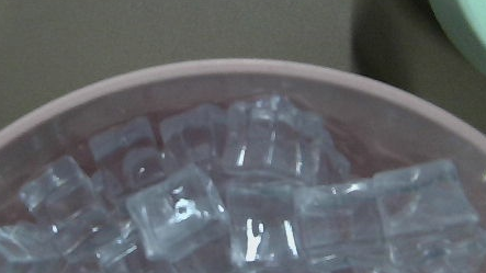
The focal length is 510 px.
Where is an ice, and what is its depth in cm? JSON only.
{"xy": [178, 214], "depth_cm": 15.5}
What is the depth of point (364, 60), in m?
0.219
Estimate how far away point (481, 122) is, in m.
0.219
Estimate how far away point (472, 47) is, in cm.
17.1
